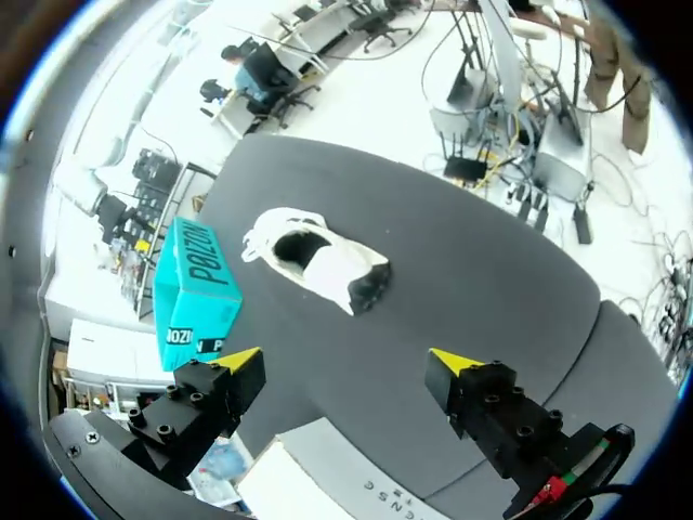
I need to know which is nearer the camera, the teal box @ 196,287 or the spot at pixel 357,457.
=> the spot at pixel 357,457
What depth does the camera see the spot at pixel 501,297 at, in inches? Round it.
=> 9 in
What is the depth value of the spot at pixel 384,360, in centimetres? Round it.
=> 28 cm
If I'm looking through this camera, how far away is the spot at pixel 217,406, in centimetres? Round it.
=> 6 cm
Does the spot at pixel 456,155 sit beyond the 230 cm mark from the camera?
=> no
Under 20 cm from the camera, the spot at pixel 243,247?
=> no
